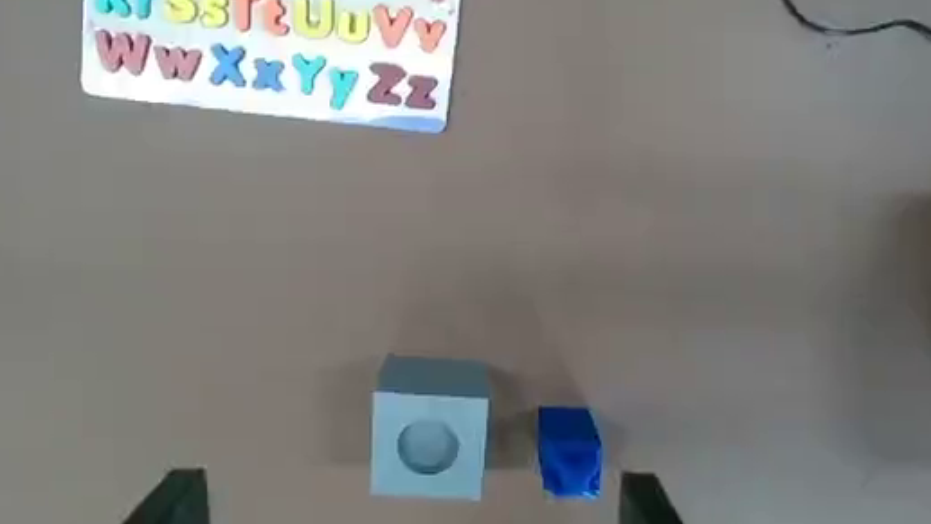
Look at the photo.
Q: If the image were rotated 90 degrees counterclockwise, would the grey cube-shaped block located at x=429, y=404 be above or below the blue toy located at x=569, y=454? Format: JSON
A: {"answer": "below"}
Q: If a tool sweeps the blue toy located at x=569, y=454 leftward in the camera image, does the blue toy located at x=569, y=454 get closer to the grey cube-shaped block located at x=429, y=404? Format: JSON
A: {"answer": "yes"}
